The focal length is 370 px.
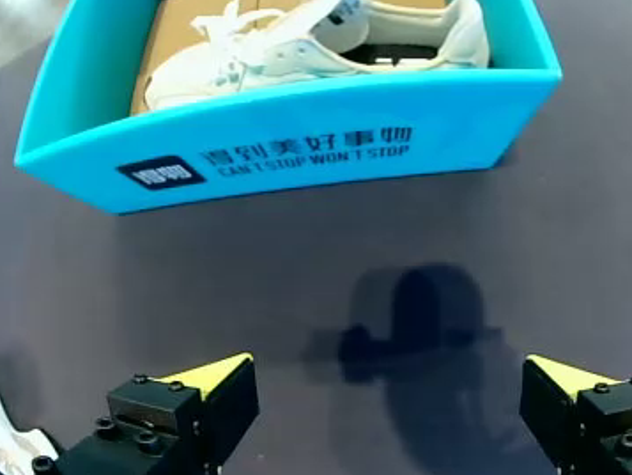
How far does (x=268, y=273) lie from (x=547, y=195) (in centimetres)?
25.4

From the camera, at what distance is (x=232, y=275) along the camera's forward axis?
0.312 metres

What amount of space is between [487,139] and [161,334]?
316 mm

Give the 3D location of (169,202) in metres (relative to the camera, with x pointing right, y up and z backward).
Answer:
(-0.136, 0.030, -0.323)

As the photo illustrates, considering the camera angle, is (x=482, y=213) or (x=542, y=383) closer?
(x=542, y=383)

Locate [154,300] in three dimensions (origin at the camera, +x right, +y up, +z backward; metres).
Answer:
(-0.151, -0.057, -0.320)

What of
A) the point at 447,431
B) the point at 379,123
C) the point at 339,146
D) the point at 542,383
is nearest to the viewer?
the point at 542,383

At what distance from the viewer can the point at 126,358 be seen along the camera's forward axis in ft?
1.032

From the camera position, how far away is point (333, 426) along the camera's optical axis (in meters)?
0.276

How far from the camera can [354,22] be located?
0.805 feet

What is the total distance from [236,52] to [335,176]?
124 mm

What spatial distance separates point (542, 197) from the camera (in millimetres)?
283

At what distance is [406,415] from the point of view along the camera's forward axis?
0.269 metres

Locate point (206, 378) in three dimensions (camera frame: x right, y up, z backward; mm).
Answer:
(-31, -37, -93)

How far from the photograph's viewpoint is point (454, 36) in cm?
19.8

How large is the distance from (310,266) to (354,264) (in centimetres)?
3.6

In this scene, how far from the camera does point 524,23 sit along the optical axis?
17.9 cm

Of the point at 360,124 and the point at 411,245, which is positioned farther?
the point at 411,245

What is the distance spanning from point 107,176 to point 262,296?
159 mm

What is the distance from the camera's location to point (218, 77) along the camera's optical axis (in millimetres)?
254

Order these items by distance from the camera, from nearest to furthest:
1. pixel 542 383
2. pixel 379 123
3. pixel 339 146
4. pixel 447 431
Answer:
pixel 542 383 < pixel 379 123 < pixel 339 146 < pixel 447 431

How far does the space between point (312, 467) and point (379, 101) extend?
11.06 inches

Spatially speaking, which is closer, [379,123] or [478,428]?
[379,123]
